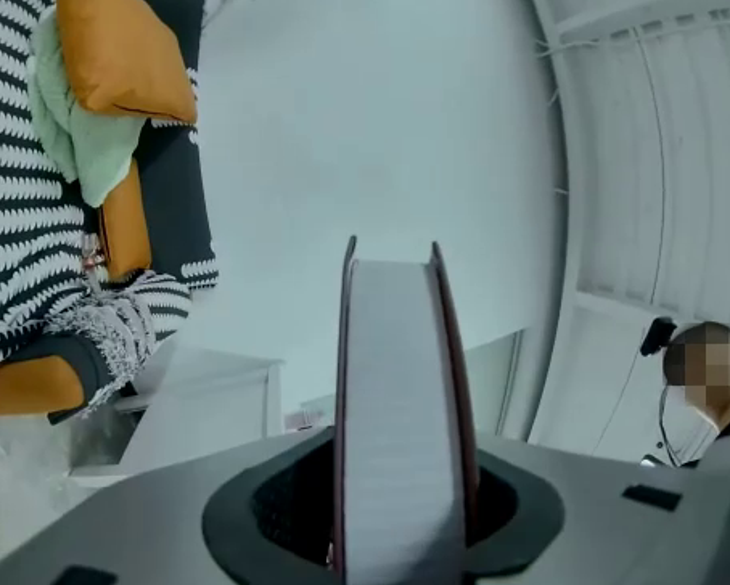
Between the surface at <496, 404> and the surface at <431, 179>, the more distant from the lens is the surface at <496, 404>.
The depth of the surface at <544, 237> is 1.39 m.
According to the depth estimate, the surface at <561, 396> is 1.62 m from the camera.
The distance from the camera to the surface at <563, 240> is 1.47 m.
